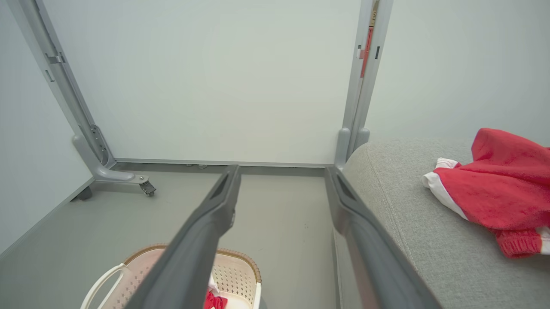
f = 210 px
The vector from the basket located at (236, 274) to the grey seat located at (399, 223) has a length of thirty-five centimetres.
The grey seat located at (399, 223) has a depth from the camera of twenty-eight centimetres.
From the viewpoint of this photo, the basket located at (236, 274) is forty-six centimetres away.
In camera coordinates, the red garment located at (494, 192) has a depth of twenty-two centimetres.
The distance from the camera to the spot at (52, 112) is sixty-two centimetres.
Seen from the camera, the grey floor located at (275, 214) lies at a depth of seventy-one centimetres.
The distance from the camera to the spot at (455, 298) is nineteen centimetres.
